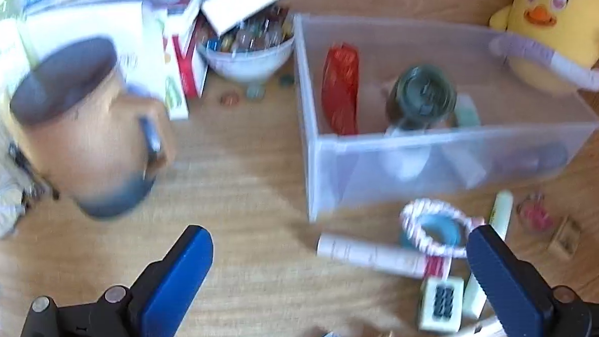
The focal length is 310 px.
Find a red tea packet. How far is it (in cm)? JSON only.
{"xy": [341, 67], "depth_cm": 24.8}
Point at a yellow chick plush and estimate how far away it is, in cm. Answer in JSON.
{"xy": [558, 10], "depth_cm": 27.5}
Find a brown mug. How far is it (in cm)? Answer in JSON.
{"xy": [74, 108], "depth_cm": 12.6}
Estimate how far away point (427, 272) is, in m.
0.17
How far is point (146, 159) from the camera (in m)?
0.20
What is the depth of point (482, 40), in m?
0.31
